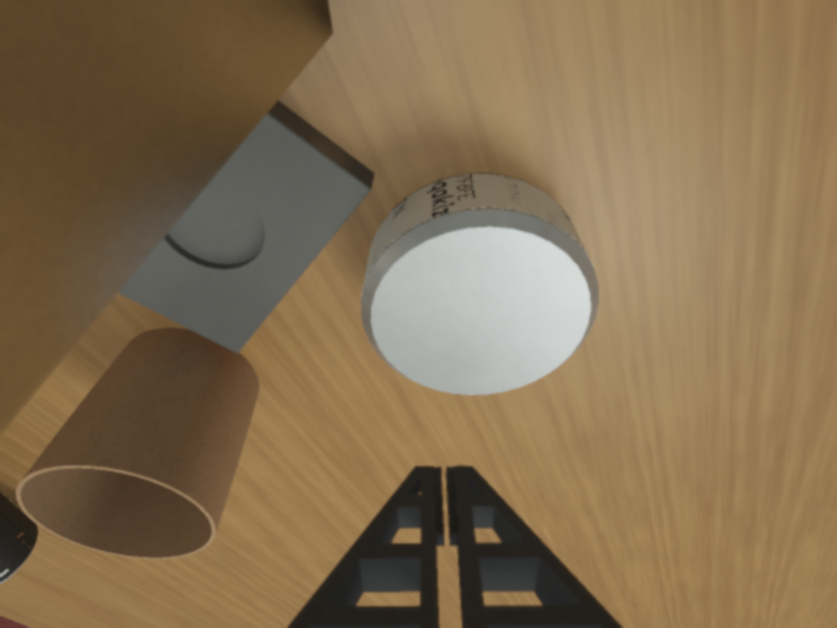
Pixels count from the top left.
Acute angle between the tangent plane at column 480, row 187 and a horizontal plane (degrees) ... 90
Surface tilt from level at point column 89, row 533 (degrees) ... 89
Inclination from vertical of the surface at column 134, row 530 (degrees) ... 1
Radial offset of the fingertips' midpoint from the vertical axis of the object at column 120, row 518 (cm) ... 14.3
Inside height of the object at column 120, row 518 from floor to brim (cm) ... 7.1
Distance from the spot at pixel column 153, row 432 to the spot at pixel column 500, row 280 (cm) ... 13.9
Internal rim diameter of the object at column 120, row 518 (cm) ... 6.9
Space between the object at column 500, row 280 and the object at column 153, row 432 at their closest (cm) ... 7.5
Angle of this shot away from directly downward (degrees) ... 40
